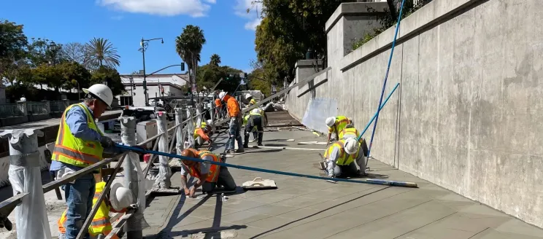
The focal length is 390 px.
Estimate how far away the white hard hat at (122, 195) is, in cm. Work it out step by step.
Opposite edges: (119, 182), (119, 210)
Physical size ≈ 26.9 cm
Size in pixels = 210 − 182 = 28 px
Distance = focal length × physical size / size in pixels = 390 × 26.9 / 28 = 374.7 cm
